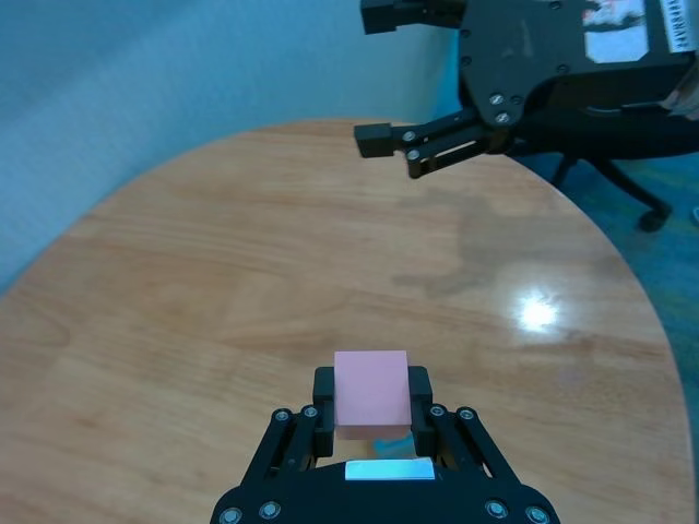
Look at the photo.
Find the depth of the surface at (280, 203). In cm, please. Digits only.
44.3
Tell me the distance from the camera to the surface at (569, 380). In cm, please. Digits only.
29.4
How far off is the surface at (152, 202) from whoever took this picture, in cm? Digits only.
47.7
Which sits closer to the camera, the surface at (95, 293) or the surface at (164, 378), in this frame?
surface at (164, 378)
